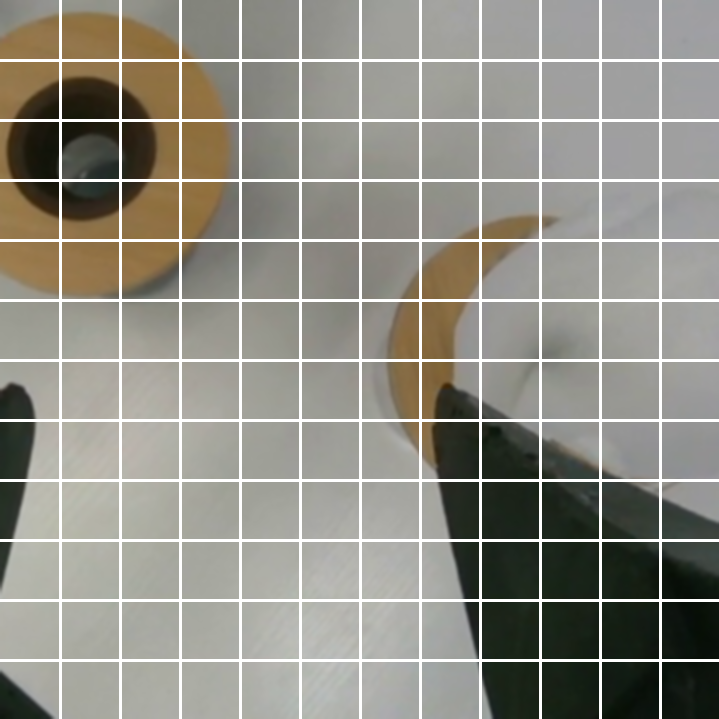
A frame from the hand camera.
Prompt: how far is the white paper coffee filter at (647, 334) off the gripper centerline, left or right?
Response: 0.120 metres right

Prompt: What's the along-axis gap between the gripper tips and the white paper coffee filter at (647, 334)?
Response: Approximately 0.056 metres

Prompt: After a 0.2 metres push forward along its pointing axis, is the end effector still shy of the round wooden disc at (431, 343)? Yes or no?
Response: No

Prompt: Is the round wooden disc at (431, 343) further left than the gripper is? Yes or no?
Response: No

